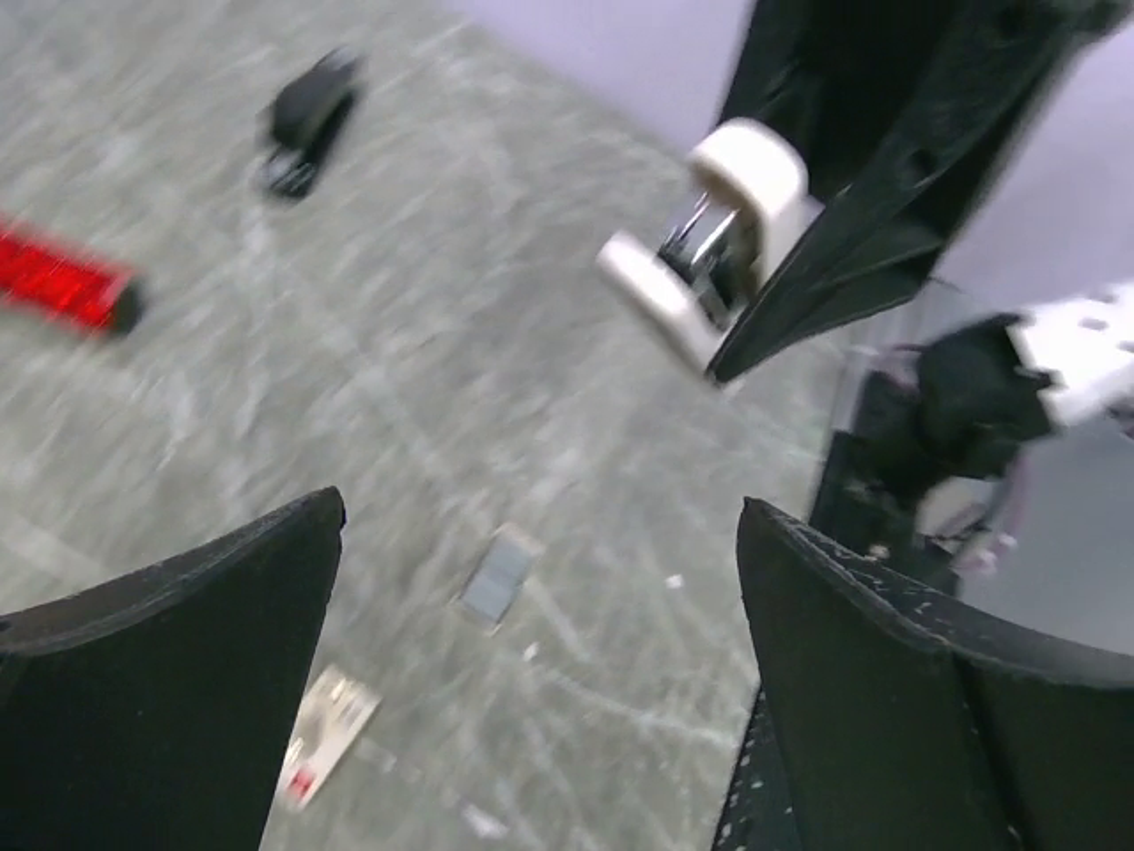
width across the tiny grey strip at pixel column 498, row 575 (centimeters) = 2.9
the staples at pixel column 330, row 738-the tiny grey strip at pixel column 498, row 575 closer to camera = staples
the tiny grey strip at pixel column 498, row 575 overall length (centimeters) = 5.7
